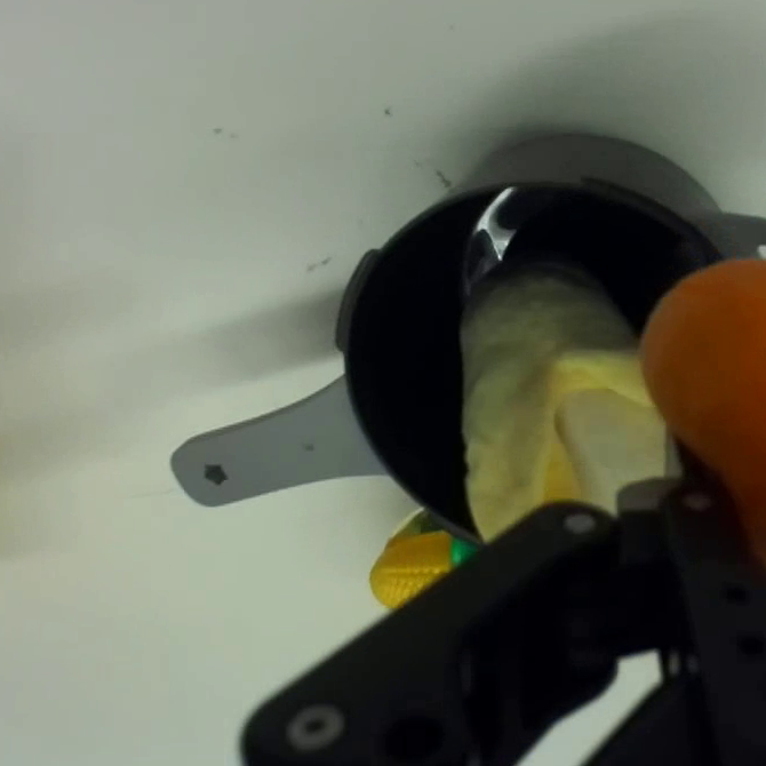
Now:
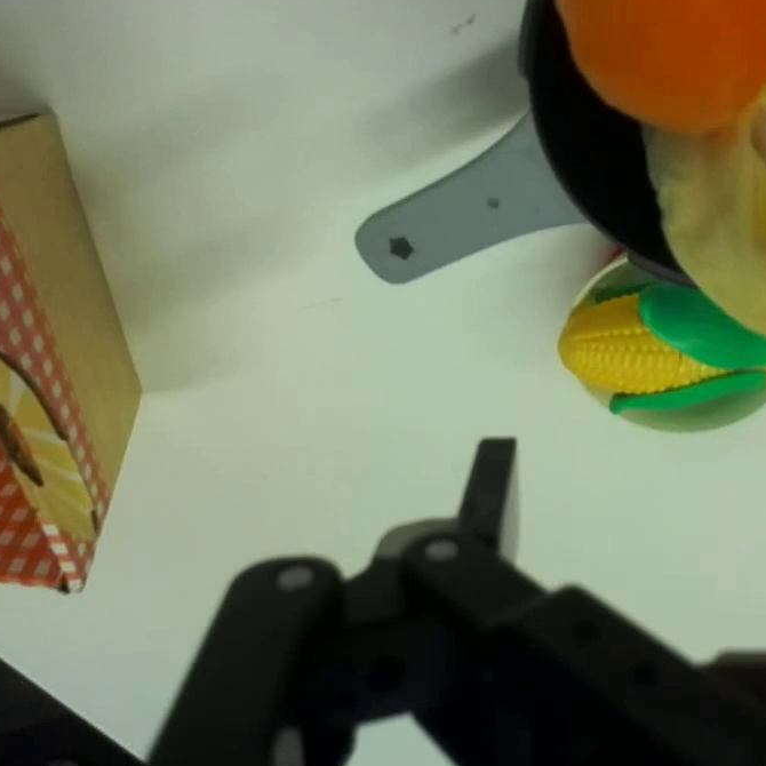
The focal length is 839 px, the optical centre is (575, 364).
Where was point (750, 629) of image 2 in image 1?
out of view
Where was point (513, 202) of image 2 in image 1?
[326, 449]
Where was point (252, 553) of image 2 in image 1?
[33, 740]
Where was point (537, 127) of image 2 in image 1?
[350, 392]
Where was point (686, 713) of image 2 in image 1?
on the gripper
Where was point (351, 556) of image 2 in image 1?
[143, 752]
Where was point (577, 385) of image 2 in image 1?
hidden
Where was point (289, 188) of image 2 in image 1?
[131, 382]
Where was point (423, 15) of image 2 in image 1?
[282, 251]
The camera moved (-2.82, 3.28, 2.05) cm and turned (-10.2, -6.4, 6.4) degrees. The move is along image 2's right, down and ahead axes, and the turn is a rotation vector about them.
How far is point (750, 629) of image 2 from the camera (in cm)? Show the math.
Match in image 1: out of view, so can't triangulate
Depth by eye ≈ 46.1 cm
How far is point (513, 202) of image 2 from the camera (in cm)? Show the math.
Match in image 1: (326, 449)
Lens distortion: small
With the camera's turn undone = (326, 449) rotated by (10.2, 6.4, -6.4) degrees = (428, 320)
Parallax in y = 320 - 202 = 118 px
Pixels from centre = 320 - 364 = -44 px
Depth = (focal length * move down - pixels from centre * move ahead) / parallax = (839 * 3.28 - (-44) * 2.05) / 118 = (2751.92 - (-90.2)) / 118 = 2842.12 / 118 = 24.1 cm
